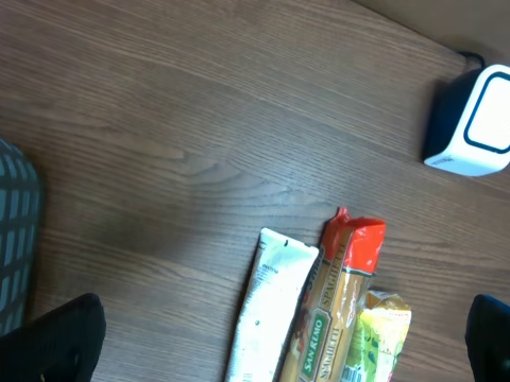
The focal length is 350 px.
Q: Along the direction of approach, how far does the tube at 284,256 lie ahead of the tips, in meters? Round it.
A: 0.24 m
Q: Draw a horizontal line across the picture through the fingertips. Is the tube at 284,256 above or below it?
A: above
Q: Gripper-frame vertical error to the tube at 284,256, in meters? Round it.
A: 0.16 m down
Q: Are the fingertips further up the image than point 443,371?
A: yes
